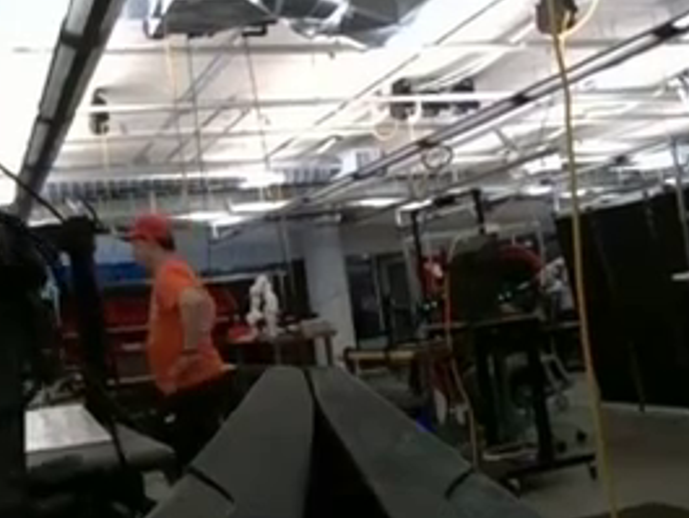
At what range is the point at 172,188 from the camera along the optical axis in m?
5.11

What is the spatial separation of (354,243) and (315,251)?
0.832ft

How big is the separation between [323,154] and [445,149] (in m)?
0.78

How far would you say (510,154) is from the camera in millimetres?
5525

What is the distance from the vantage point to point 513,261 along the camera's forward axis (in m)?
4.88

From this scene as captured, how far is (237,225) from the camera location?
5.26 metres

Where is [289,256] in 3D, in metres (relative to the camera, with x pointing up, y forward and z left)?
(0.016, 5.299, 0.357)

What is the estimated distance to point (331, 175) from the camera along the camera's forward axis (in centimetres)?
530.1

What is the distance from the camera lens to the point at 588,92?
17.371 ft

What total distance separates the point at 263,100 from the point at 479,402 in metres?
2.18

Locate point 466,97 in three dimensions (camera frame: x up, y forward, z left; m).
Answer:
(1.006, 5.424, -0.737)

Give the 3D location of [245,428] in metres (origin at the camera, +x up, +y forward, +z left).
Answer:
(-0.017, 0.084, 0.010)

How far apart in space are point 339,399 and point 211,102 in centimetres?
517.2

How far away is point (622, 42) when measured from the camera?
4.87 m

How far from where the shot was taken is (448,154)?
5.49m

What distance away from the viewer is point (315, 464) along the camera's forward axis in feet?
0.28
